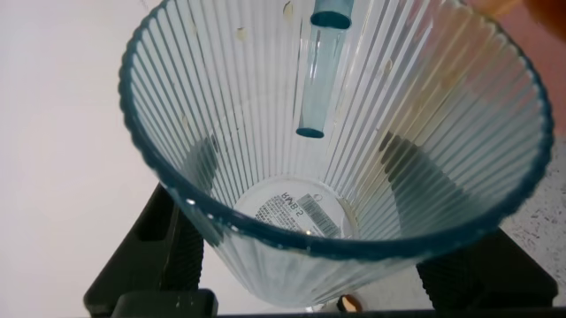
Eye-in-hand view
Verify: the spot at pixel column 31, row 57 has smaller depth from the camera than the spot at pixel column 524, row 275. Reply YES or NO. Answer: NO
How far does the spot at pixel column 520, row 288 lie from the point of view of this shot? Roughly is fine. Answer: 64 millimetres
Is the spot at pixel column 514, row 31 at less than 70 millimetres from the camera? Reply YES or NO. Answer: NO
